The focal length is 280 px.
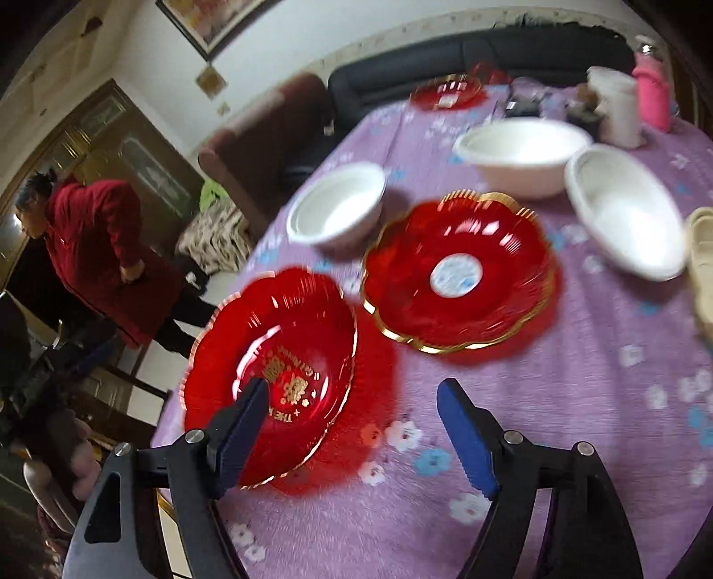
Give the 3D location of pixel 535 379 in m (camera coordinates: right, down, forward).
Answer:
(0.115, 0.046, 0.140)

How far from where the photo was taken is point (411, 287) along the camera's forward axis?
225mm

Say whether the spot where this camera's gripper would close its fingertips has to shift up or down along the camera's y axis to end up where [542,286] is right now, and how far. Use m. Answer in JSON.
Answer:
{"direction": "up", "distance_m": 0.050}

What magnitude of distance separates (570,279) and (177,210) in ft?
11.185

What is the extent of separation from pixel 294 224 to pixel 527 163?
25.8 centimetres

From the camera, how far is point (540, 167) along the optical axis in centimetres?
16.0

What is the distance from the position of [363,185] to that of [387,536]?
0.334 m

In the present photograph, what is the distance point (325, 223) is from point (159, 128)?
3.464 meters

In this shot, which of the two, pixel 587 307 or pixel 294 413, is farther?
pixel 294 413

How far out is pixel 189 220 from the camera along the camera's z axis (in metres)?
2.686

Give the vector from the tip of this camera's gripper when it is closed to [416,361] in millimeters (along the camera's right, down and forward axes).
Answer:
(45, 2, 59)

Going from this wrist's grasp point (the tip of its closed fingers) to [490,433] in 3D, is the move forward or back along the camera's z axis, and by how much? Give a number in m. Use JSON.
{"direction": "back", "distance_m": 0.058}

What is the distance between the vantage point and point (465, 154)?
8.22 inches

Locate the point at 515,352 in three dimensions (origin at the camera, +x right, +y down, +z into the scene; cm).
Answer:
(10.8, 3.0, 15.6)

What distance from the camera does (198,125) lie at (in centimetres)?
202.3

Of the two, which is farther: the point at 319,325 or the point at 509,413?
the point at 319,325

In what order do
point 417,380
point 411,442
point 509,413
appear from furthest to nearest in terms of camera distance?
1. point 417,380
2. point 411,442
3. point 509,413

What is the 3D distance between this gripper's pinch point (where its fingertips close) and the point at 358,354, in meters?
0.086

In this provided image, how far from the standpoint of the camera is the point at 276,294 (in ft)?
0.847

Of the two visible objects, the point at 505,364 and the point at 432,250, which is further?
the point at 432,250

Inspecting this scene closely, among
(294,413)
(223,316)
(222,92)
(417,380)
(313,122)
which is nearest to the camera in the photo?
(417,380)

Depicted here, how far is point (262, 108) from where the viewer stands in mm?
1101

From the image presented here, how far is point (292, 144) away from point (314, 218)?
1.286 m

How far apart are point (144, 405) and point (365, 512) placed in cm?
256.4

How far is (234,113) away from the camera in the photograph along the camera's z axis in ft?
5.998

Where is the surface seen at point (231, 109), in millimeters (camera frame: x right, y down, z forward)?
(-1070, -1759, 1782)

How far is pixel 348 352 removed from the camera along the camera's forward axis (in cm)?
21.5
